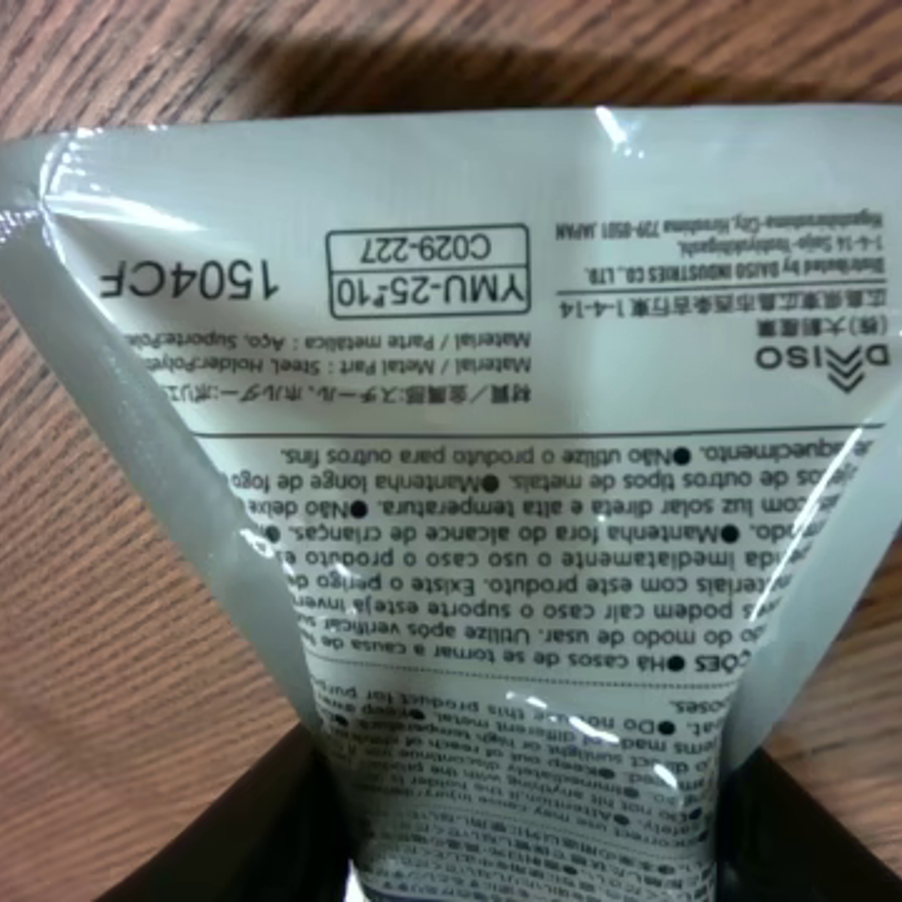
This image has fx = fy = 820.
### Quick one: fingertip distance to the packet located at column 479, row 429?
about 4.6 cm

